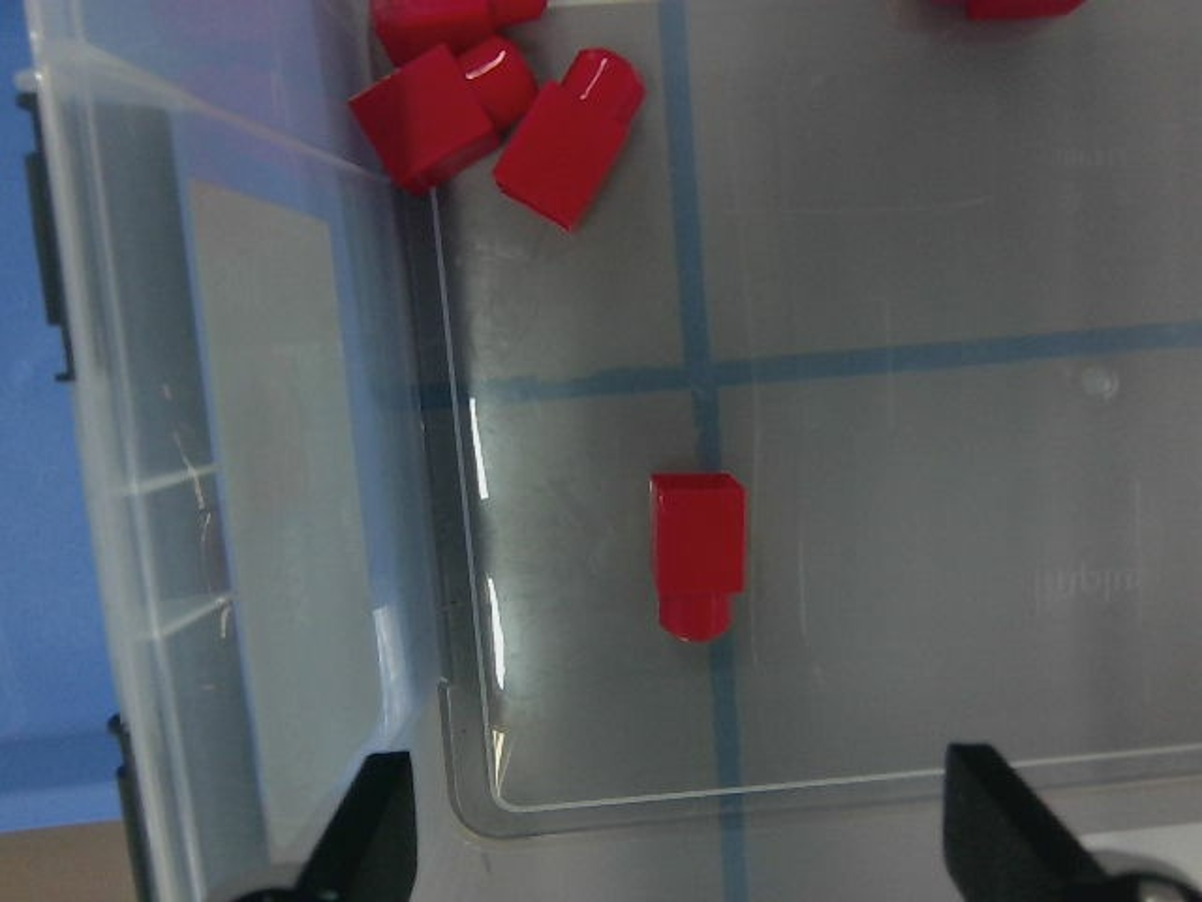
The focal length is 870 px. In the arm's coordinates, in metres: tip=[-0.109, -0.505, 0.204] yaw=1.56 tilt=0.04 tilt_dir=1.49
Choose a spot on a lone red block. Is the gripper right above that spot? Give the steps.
Lone red block: at (699, 549)
Spot straight below the gripper: (622, 549)
Error right in the image ≈ 0.025 m
Error up in the image ≈ 0.008 m
Image right, in the arm's axes = (cos(yaw), sin(yaw)) = (cos(1.56), sin(1.56)) = (0.011, 1.000)
Image up, in the arm's axes = (-sin(yaw), cos(yaw)) = (-1.000, 0.011)
Move = error right × image right + error up × image up = 0.025 × (0.011, 1.000) + 0.008 × (-1.000, 0.011) = (-0.008, 0.025) m
New position = tip + move = (-0.109, -0.505) + (-0.008, 0.025) = (-0.117, -0.480) m
Length of the move = √((-0.008)² + 0.025²) = 0.026 m
Lined up (within 0.02 m)? 0.026 ≥ 0.02, so no
